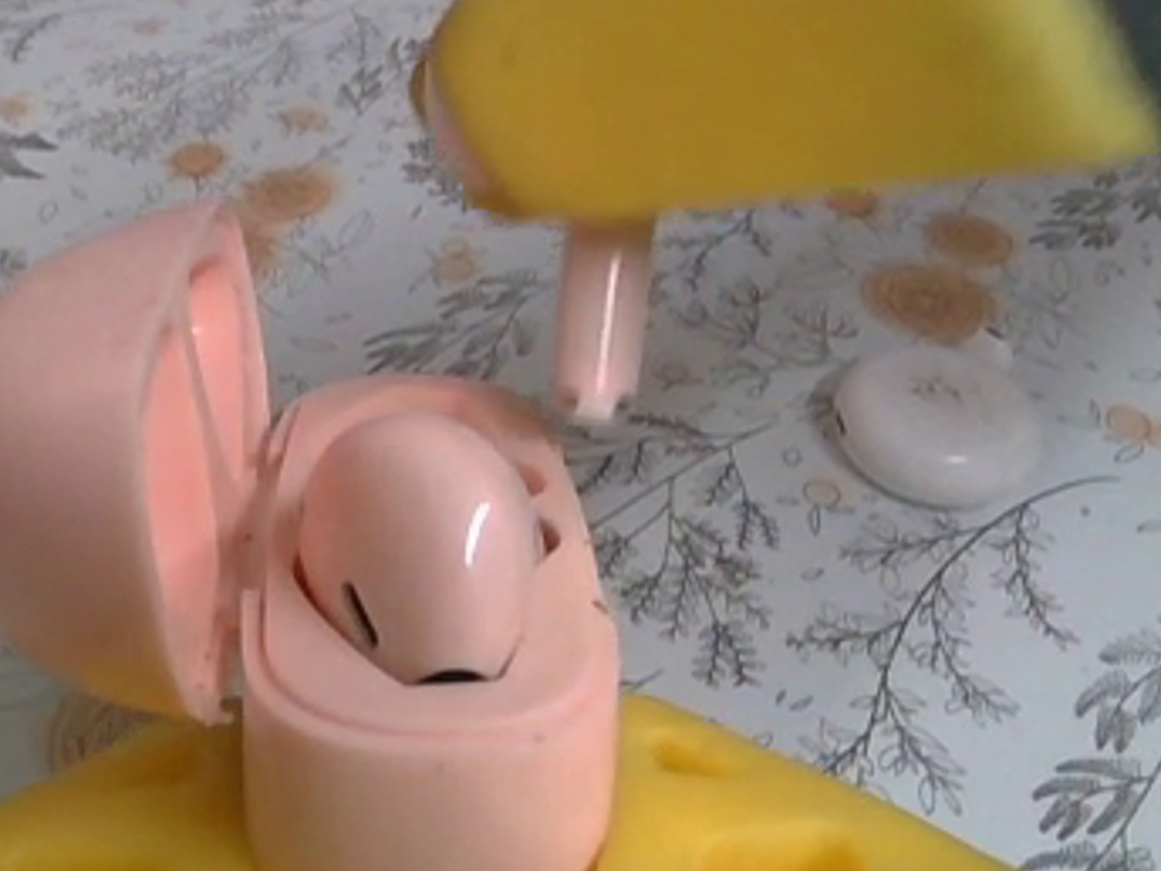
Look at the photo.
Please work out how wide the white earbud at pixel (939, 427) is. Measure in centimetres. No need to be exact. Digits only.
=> 5
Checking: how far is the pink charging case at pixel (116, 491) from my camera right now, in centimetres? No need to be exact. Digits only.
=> 6
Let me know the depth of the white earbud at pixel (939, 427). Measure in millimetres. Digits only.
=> 321
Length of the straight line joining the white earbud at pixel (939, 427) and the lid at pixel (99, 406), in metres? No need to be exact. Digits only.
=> 0.30
